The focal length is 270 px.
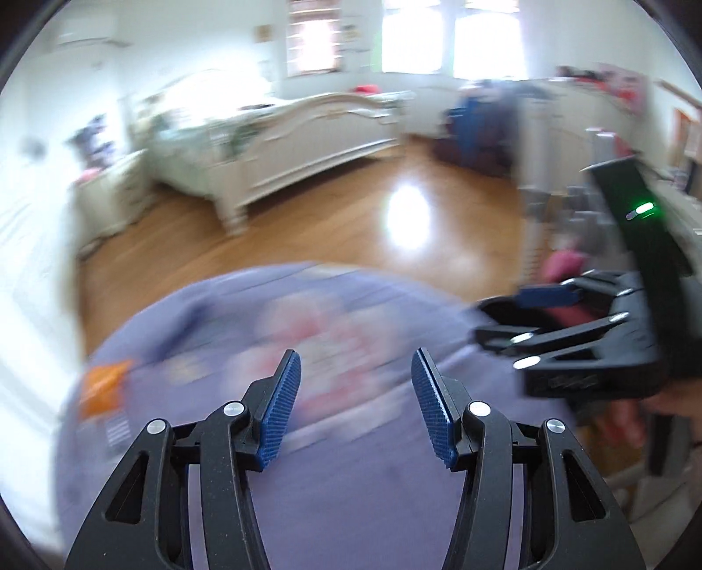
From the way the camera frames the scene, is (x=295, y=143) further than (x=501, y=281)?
Yes

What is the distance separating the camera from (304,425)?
19.0 cm

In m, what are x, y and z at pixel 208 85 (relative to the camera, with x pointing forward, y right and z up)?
(2.113, -1.666, 2.398)

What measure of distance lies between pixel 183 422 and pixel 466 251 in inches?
51.50

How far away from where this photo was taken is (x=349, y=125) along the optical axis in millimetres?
1712

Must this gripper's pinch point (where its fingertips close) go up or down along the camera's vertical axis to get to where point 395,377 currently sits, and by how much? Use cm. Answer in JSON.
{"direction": "down", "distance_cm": 3.5}

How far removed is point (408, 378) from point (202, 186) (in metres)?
1.641

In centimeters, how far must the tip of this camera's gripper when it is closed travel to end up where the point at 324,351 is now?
11.0

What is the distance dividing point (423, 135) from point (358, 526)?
3.594 metres

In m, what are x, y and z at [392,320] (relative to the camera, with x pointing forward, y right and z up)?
(0.255, 0.038, -0.026)

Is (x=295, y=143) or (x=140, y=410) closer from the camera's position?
(x=140, y=410)

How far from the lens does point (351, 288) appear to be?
0.285m

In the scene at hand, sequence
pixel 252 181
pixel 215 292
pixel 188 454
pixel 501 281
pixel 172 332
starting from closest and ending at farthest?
pixel 188 454
pixel 172 332
pixel 215 292
pixel 501 281
pixel 252 181

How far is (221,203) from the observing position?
1.252m

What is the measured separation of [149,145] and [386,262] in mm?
2724

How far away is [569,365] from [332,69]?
420.1cm

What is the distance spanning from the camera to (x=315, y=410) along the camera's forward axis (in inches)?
7.83

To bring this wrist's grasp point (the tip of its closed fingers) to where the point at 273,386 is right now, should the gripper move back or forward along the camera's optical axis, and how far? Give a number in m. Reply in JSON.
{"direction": "back", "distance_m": 0.040}

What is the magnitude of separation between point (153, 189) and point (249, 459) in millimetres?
3251

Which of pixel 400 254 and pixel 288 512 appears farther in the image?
pixel 400 254

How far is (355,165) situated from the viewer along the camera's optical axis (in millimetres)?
2184

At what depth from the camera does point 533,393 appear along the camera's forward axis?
9.8cm

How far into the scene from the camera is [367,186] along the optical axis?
71.71 inches

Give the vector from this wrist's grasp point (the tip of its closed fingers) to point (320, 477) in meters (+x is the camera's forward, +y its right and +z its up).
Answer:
(0.030, -0.022, -0.097)

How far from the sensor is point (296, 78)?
2.816 meters

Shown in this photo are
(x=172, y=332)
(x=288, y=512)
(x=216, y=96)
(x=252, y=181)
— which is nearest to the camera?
(x=288, y=512)

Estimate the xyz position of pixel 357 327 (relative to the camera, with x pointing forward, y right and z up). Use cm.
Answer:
(25.2, 0.5, -3.2)
